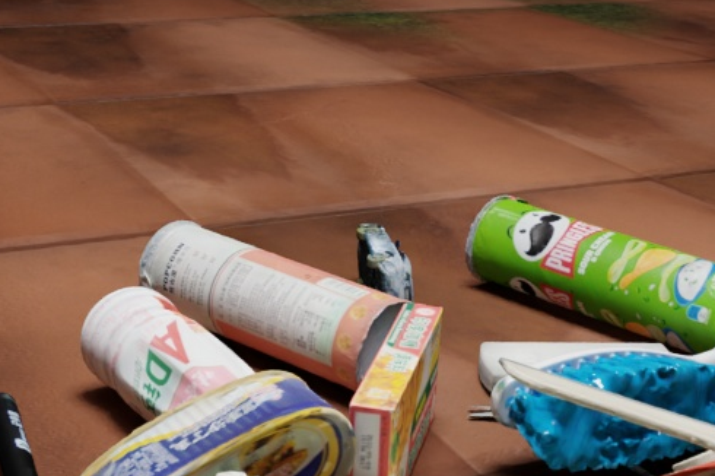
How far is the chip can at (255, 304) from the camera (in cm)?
92.8
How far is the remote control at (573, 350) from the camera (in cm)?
91.7
